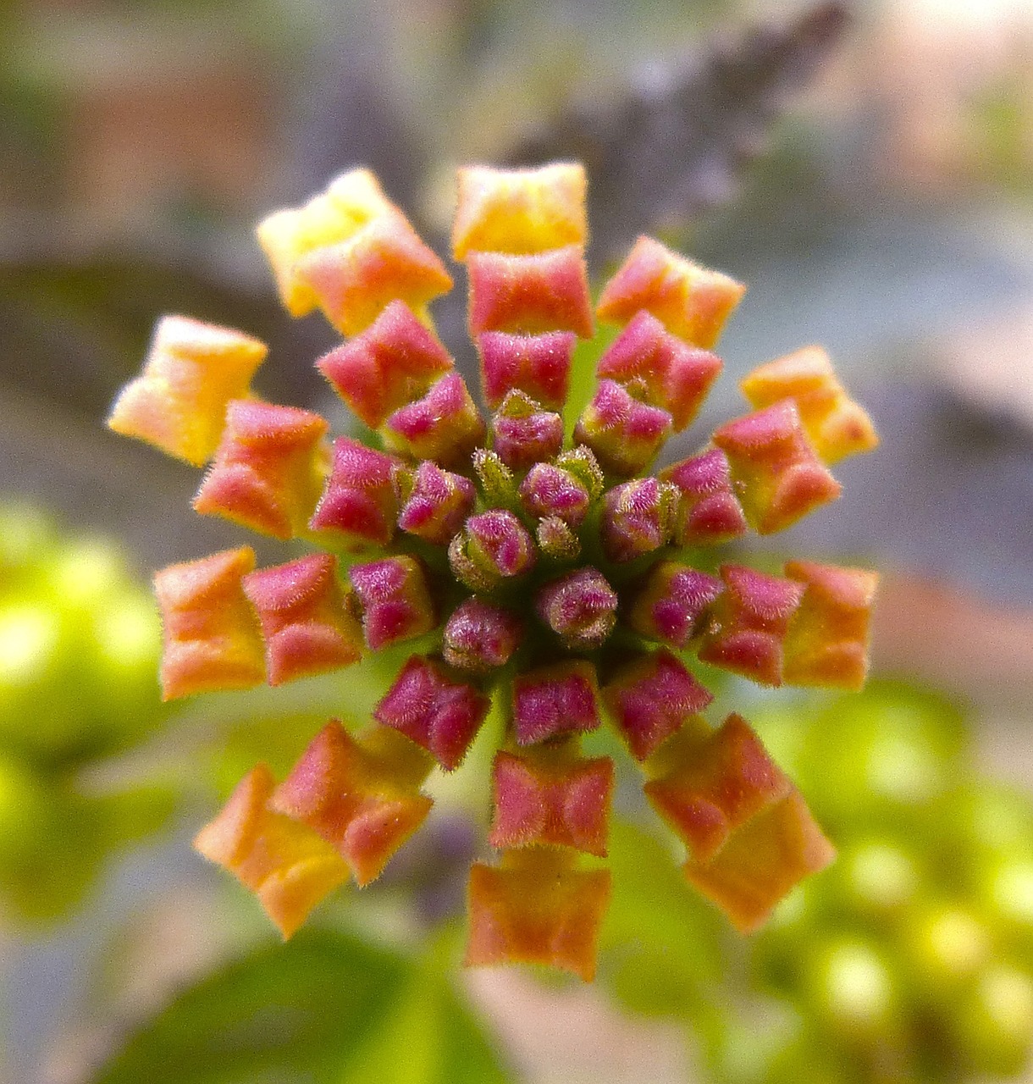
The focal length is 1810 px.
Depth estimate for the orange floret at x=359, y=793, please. about 46 mm
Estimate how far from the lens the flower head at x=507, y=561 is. about 46 mm
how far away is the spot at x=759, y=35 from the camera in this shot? about 56 mm
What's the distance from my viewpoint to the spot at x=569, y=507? about 46 mm
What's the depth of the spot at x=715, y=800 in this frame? about 46 mm
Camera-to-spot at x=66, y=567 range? about 62 mm
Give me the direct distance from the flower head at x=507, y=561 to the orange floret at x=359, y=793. about 7 mm
